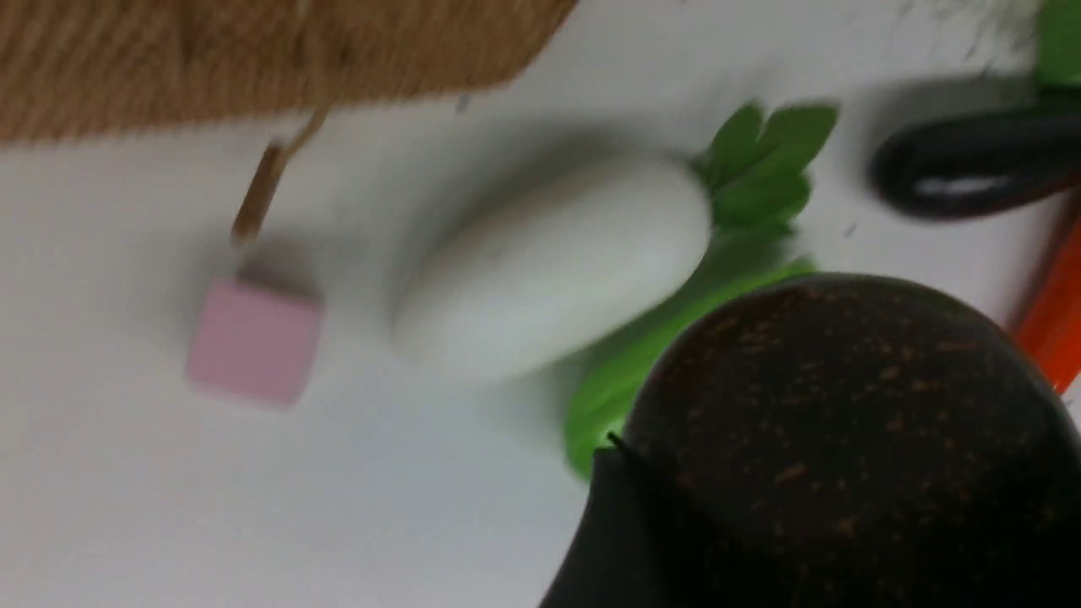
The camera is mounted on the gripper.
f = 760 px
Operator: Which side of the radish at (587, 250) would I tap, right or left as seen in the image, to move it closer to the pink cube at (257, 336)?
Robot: right
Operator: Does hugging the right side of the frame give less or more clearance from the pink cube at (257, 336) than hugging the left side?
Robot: more
